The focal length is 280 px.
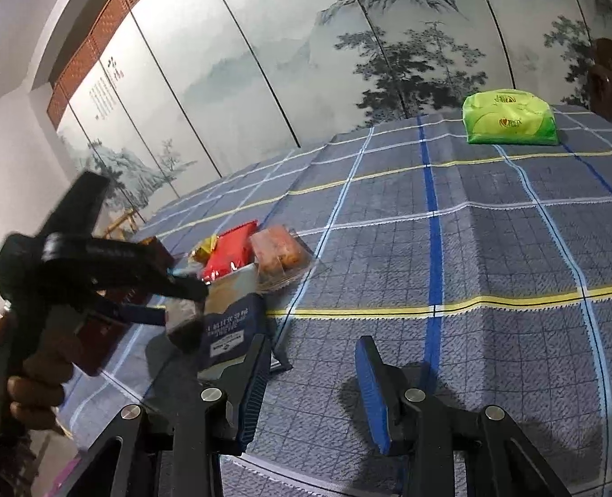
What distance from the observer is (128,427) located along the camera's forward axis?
0.171 feet

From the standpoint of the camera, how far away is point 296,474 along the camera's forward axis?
0.102 meters

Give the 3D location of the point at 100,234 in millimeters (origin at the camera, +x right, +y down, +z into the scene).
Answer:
(-2493, -229, 2669)

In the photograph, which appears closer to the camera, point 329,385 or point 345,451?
point 345,451

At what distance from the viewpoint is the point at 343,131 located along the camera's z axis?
107.2 cm

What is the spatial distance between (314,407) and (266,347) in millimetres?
56

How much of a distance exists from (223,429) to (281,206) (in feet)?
1.098

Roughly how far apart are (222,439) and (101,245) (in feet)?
0.481

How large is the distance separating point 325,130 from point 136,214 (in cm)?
167.3

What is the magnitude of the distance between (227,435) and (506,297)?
0.158 m

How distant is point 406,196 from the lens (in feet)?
0.875

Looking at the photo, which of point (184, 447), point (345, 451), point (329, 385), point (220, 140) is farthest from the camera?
point (220, 140)

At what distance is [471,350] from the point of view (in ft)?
0.382

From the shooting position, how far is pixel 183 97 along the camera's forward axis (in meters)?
1.164

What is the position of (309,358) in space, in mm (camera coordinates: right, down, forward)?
(2, 68, 161)

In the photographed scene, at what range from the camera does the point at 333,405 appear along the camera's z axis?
128 millimetres

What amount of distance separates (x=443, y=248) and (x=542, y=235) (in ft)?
0.270

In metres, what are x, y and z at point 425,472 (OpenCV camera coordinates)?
(0.028, 0.051, 0.043)

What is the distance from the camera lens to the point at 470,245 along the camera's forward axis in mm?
175

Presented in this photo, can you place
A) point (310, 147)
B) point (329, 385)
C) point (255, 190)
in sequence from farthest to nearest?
point (310, 147) > point (255, 190) > point (329, 385)

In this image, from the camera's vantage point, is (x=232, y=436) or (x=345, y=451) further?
(x=345, y=451)

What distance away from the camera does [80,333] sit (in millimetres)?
249

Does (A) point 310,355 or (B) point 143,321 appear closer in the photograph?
(A) point 310,355
